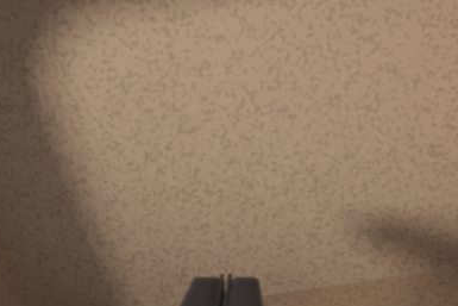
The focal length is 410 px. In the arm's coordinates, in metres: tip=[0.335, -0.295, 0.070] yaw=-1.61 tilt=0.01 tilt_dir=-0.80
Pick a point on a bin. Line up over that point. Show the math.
Bin: pixel (269, 145)
Where the gripper would land: (242, 184)
Error right in the image ≈ 0.009 m
Error up in the image ≈ 0.015 m
Image right, in the arm's axes = (cos(yaw), sin(yaw)) = (cos(-1.61), sin(-1.61)) = (-0.039, -0.999)
Image up, in the arm's axes = (-sin(yaw), cos(yaw)) = (0.999, -0.039)
Move = error right * image right + error up * image up = 0.009 * (-0.039, -0.999) + 0.015 * (0.999, -0.039) = (0.015, -0.010) m
New position = tip + move = (0.335, -0.295) + (0.015, -0.010) = (0.350, -0.305) m
Distance to move = sqrt(0.015^2 + (-0.010)^2) = 0.018 m
Lined up before the move (within 0.02 m)? 0.018 < 0.02, so yes
